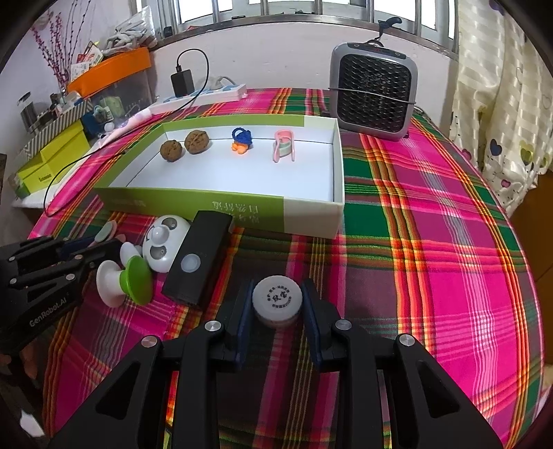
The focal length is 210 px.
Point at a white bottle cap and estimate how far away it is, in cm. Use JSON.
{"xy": [277, 299], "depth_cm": 10.8}
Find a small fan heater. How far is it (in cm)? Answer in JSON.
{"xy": [374, 94], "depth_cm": 20.4}
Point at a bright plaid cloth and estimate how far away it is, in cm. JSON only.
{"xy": [431, 214], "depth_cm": 16.1}
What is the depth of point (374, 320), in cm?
11.1
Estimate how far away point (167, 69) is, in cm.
45.8
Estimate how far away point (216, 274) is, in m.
0.132
